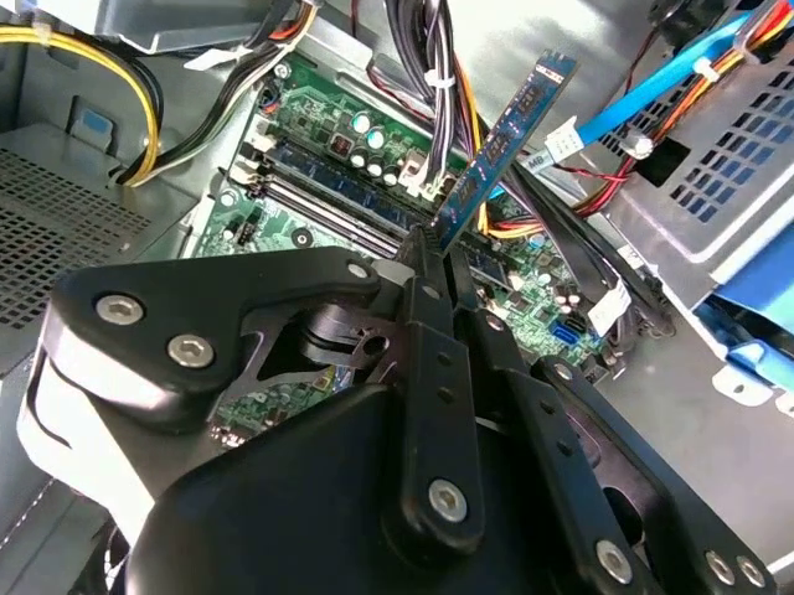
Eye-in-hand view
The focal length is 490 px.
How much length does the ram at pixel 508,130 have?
Estimated 65mm.

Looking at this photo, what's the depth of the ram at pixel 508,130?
147mm from the camera.

